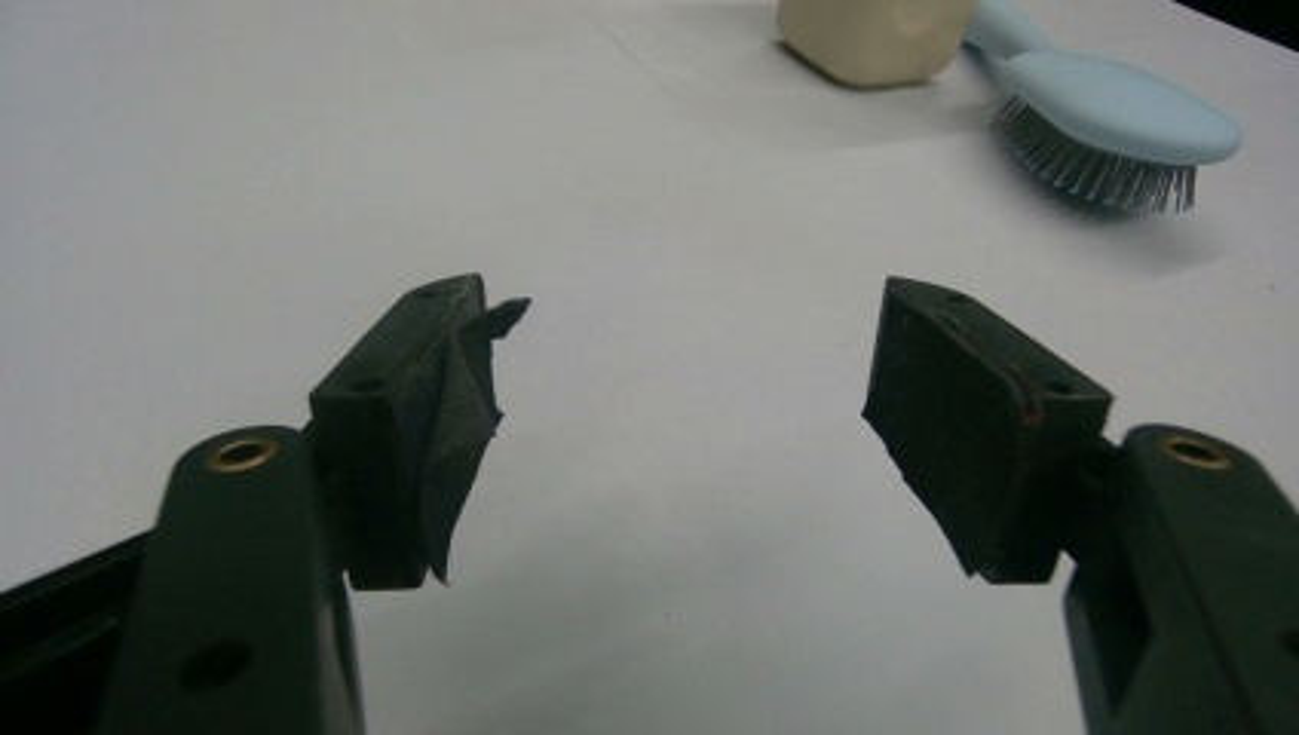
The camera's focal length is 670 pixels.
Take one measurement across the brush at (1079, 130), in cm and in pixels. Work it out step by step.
True size ≈ 6.2 cm
Opposite edges: (1052, 186), (1114, 63)
Apparent size = sqrt((1114 - 1052)^2 + (186 - 63)^2) = 138 px
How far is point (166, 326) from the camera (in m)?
0.171
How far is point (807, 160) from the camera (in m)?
0.283
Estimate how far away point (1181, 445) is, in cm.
7.2
